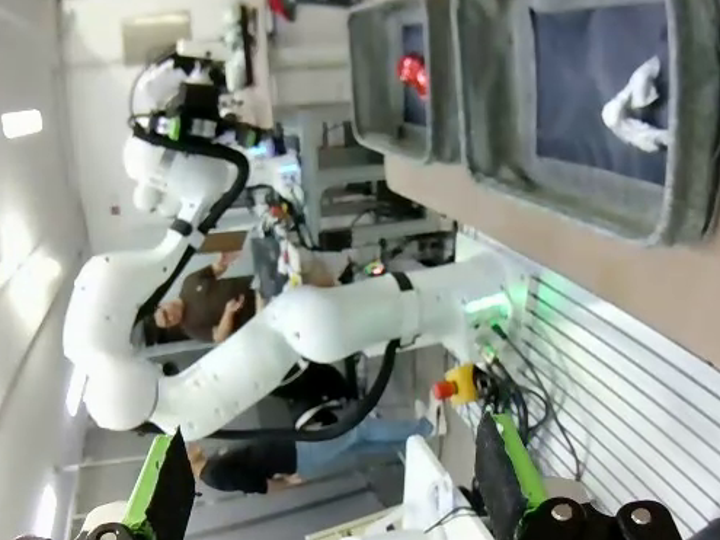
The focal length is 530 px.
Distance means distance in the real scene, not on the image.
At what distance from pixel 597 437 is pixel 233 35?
2.253m

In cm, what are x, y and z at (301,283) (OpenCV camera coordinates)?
(-26.1, 5.8, 238.9)

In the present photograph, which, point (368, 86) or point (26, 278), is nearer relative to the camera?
point (368, 86)

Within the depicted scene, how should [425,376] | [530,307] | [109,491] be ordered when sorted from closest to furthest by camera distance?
[530,307] → [425,376] → [109,491]

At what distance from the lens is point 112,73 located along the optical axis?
476.6 centimetres

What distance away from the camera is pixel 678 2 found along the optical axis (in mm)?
273

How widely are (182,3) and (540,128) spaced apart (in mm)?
5358

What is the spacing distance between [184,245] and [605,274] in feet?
2.170

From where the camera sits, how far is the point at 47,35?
4.193 meters

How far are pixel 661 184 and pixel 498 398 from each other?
2.046ft

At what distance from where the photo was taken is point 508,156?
579 millimetres

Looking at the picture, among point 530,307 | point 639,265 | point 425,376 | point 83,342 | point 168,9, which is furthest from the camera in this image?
point 168,9

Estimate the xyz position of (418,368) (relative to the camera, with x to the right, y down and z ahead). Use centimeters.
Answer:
(34.8, 58.0, 310.9)

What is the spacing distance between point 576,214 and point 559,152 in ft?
0.407

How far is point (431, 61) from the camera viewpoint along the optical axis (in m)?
0.592

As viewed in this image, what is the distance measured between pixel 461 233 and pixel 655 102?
662 millimetres

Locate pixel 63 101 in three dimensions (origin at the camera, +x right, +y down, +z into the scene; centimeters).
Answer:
(-295.9, -176.7, 464.7)

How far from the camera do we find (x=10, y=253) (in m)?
3.016

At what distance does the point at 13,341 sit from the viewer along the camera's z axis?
2.808 metres

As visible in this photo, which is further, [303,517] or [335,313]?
[303,517]

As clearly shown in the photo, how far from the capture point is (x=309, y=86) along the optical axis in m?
2.305

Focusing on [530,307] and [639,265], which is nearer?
[639,265]

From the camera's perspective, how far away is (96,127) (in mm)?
4878
